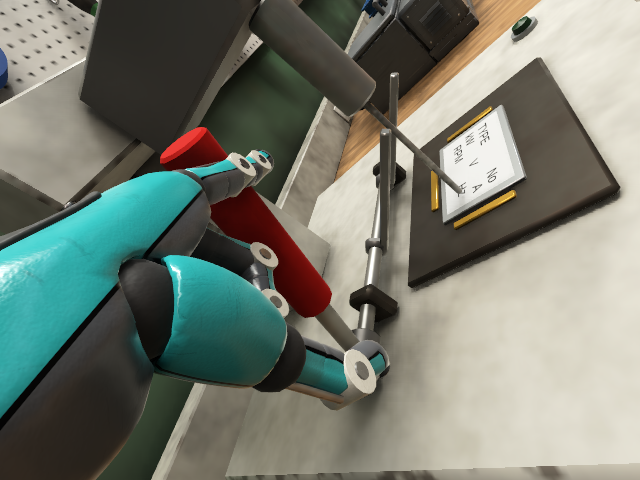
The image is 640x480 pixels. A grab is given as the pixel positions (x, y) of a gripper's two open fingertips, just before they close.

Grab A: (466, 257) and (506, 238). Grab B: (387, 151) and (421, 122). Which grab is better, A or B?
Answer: B

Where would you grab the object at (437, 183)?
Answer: [[380, 151], [432, 109]]

